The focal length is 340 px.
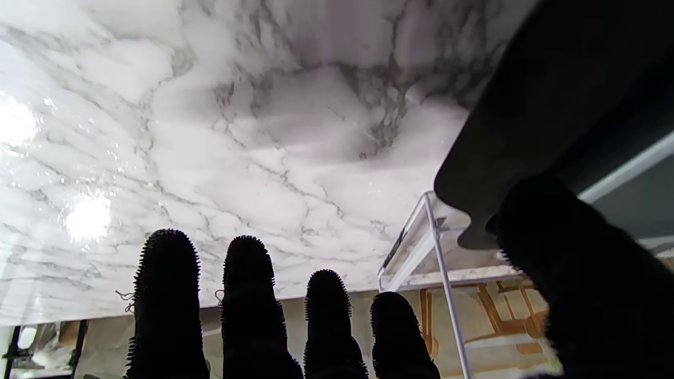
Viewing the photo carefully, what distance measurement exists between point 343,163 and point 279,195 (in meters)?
0.057

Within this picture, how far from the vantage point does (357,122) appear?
0.577 feet

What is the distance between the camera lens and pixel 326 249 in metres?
0.353

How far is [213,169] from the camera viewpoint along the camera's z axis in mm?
200

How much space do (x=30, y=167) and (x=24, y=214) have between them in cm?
6.8

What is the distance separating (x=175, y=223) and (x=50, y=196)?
0.251ft

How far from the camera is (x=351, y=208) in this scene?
270 millimetres

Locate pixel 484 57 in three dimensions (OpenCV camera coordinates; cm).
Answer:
(6.4, -5.7, 14.6)

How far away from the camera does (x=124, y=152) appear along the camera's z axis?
0.178m

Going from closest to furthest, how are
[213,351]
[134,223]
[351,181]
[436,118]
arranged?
[436,118], [351,181], [134,223], [213,351]

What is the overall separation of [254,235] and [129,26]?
20.3 centimetres

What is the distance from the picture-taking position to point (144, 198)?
222 millimetres

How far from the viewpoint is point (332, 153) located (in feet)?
0.651

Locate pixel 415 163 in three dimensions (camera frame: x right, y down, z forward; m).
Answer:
(0.052, -0.016, 0.218)

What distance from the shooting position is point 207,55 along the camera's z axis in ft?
0.434

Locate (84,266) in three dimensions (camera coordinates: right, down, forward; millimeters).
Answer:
(-244, 75, 323)

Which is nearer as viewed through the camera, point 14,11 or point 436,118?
point 14,11

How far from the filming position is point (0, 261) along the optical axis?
290 mm

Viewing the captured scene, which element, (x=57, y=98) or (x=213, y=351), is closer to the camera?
(x=57, y=98)

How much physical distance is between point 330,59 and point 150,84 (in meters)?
0.075

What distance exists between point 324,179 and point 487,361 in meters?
0.671

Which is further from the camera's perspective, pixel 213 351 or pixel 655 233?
pixel 213 351

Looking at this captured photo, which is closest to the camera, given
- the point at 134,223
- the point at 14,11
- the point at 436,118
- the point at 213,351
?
the point at 14,11
